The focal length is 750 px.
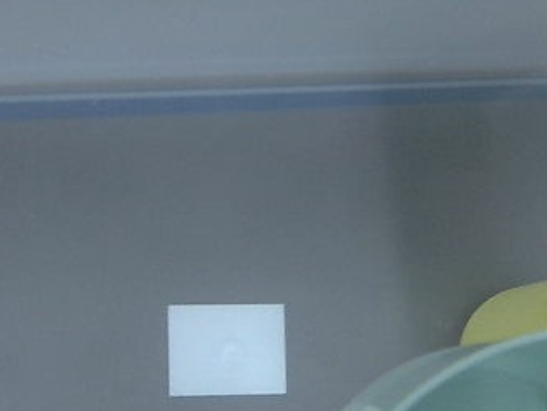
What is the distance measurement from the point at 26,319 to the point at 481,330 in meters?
0.170

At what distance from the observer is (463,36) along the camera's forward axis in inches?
10.78

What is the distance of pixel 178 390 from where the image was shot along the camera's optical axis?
0.938ft

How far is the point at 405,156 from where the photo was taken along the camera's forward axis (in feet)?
1.005

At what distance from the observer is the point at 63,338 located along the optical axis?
0.922 ft

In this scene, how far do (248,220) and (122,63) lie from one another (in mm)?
77

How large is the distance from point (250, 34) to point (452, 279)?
0.128 m

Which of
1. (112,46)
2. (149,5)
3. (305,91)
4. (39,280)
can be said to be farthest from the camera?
(305,91)

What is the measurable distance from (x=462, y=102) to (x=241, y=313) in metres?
0.124

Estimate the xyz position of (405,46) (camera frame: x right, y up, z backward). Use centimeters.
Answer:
(4.8, 5.9, -28.0)

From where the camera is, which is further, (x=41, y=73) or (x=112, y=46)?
(x=41, y=73)

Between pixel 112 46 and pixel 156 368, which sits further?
pixel 156 368

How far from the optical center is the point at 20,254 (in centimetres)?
28.1

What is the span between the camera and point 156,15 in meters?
0.233

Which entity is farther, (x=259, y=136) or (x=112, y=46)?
(x=259, y=136)

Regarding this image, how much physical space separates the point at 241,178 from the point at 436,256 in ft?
0.275

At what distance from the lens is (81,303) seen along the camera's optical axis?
0.283m

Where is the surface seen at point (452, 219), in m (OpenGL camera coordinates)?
(0.072, -0.006, -0.307)

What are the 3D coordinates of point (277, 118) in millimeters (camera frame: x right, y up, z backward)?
(2, 34, -300)

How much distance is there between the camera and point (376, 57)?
289mm

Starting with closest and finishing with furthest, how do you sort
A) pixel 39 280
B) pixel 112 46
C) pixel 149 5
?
pixel 149 5
pixel 112 46
pixel 39 280

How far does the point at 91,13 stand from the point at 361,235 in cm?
13.6

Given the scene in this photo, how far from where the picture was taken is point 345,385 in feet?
0.969
